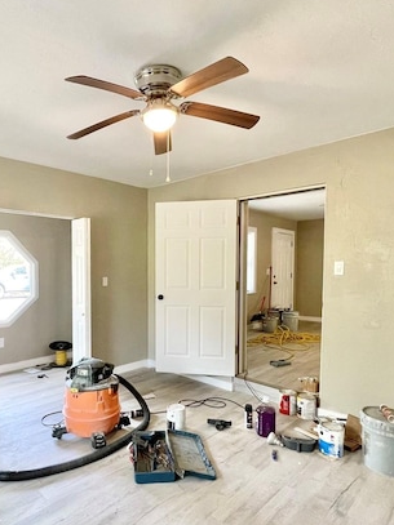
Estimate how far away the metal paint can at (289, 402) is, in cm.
313.9
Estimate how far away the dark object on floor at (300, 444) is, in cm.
252.0
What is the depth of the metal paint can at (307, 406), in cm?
303.1
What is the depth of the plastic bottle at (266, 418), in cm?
271.2
